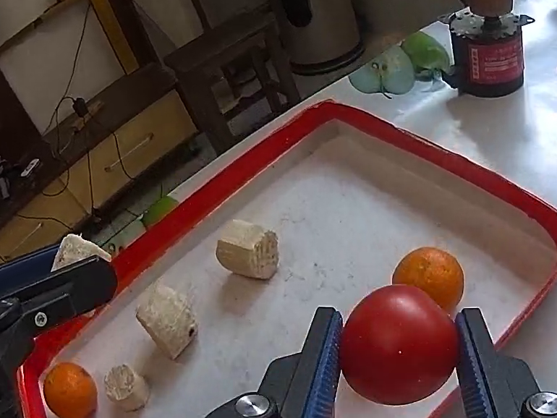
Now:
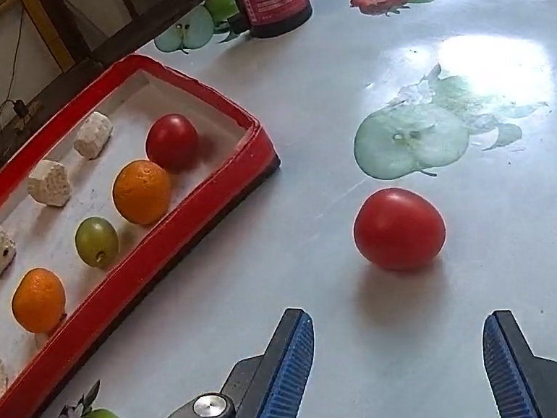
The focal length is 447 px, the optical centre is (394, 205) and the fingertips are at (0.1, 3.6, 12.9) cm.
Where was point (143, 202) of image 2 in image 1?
[449, 297]
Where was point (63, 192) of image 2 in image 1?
[271, 262]
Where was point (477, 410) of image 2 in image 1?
out of view
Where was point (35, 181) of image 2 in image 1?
[235, 247]
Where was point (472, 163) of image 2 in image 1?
out of view
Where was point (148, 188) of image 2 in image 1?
[455, 278]
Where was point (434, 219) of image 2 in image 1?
out of view
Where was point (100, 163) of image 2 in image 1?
[311, 229]
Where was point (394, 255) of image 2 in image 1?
out of view
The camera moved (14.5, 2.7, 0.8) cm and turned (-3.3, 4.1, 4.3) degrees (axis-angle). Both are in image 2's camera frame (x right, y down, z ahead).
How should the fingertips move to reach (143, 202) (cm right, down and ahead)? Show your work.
Match in image 1: (449, 297)
Lens distortion: too large to triangulate
Depth ≈ 20.5 cm
Right of the camera ≈ -13.0 cm
Down from the camera ≈ -0.2 cm
From the fingertips = (right, down, depth) - fingertips = (-13.0, -0.2, 20.5) - (0.1, 3.6, 12.9) = (-13.1, -3.8, 7.6) cm
Between the fingers? no
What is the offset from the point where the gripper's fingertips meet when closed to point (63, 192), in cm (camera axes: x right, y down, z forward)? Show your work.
Match in image 1: (271, 262)
Lens distortion: too large to triangulate
Depth ≈ 24.6 cm
Right of the camera ≈ -22.9 cm
Down from the camera ≈ -1.0 cm
From the fingertips = (right, down, depth) - fingertips = (-22.9, -1.0, 24.6) - (0.1, 3.6, 12.9) = (-23.0, -4.6, 11.7) cm
Between the fingers? no
